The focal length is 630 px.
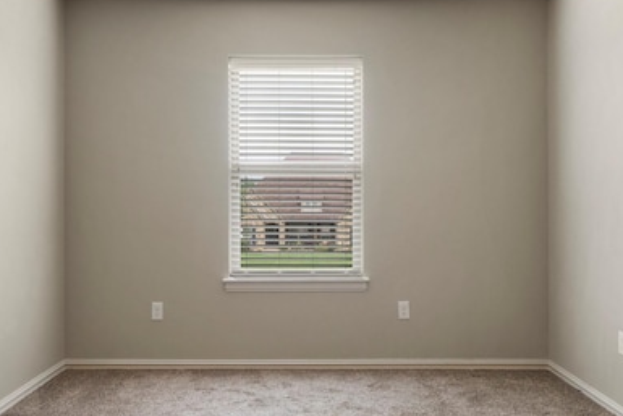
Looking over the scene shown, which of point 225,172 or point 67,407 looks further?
point 225,172

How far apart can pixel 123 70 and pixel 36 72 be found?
0.62 m

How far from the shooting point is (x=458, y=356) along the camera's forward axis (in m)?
4.40

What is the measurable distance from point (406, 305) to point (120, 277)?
1986 millimetres

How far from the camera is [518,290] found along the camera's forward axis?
4412 millimetres

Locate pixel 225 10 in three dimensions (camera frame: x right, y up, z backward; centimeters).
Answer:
(-59, 137, -436)

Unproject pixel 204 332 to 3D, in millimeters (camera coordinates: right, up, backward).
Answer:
(-737, -858, -4388)

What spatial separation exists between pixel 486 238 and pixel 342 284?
1.05 m

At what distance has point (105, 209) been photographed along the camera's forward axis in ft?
14.3

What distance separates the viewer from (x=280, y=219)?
14.6 feet

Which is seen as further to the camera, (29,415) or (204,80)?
(204,80)

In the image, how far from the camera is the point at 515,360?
14.4 ft

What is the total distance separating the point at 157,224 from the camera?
14.4ft

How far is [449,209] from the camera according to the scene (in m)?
4.40

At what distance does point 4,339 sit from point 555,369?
3415mm

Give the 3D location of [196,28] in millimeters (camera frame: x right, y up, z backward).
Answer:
(-796, 1245, -4353)

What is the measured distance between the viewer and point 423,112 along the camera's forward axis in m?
4.39

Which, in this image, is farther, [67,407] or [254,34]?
[254,34]

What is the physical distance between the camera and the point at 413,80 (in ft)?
14.4

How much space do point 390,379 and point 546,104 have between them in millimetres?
2155

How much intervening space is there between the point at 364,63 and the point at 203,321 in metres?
2.11
